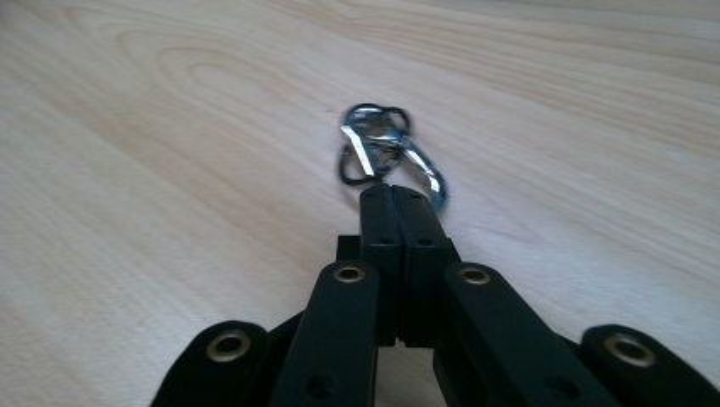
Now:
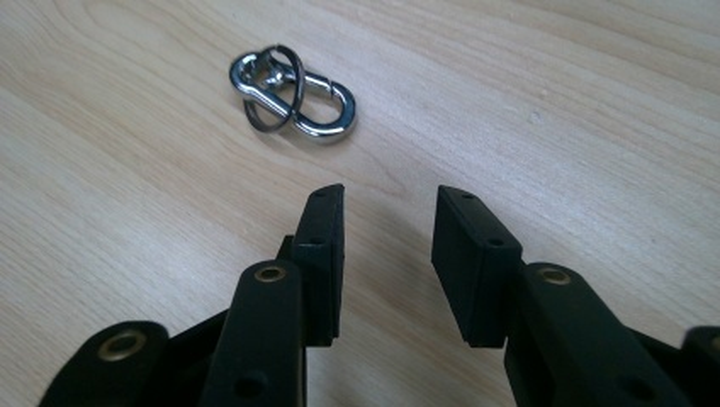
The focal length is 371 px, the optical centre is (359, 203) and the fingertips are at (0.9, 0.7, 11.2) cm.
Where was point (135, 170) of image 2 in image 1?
[224, 215]
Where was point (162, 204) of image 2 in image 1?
[250, 251]
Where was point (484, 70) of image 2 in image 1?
[601, 111]
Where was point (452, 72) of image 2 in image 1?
[564, 113]
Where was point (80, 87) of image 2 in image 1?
[176, 137]
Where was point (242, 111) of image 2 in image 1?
[339, 158]
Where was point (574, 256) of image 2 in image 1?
out of view
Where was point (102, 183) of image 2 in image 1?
[189, 230]
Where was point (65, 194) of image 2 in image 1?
[148, 240]
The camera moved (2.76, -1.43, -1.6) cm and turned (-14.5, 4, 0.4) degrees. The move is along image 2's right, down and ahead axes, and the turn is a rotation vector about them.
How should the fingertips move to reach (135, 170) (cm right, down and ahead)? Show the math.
Match in image 1: (224, 215)
Lens distortion: small
Without the rotation = (224, 215) rotated by (14.5, -4, -0.4) degrees = (190, 120)
Disparity in x = 190 - 135 = 55 px
Pixels from centre = 190 - 359 = -169 px
Depth = (focal length * move right - pixels from centre * move ahead) / disparity = (371 * 2.76 - (-169) * (-1.6)) / 55 = (1023.96 - 270.4) / 55 = 753.56 / 55 = 13.7 cm
Right of the camera = (x - centre x) * depth / focal length = (135 - 359) * 13.7 / 371 = -8.3 cm
Down from the camera = (y - centre y) * depth / focal length = (170 - 203) * 13.7 / 371 = -1.2 cm
From the fingertips = (right, down, depth) - fingertips = (-8.3, -1.2, 13.7) - (0.9, 0.7, 11.2) = (-9.2, -1.9, 2.5) cm
If I closed now, would that point be between the fingertips? no
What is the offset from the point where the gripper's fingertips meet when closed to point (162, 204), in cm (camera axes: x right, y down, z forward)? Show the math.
Match in image 1: (250, 251)
Lens distortion: small
Without the rotation = (250, 251) rotated by (14.5, -4, -0.4) degrees = (221, 157)
Disparity in x = 221 - 162 = 59 px
Pixels from centre = 221 - 359 = -138 px
Depth = (focal length * move right - pixels from centre * move ahead) / disparity = (371 * 2.76 - (-138) * (-1.6)) / 59 = (1023.96 - 220.8) / 59 = 803.16 / 59 = 13.6 cm
Right of the camera = (x - centre x) * depth / focal length = (162 - 359) * 13.6 / 371 = -7.2 cm
Down from the camera = (y - centre y) * depth / focal length = (204 - 203) * 13.6 / 371 = 0.0 cm
From the fingertips = (right, down, depth) - fingertips = (-7.2, 0.0, 13.6) - (0.9, 0.7, 11.2) = (-8.1, -0.7, 2.4) cm
If I closed now, would that point be between the fingertips? no
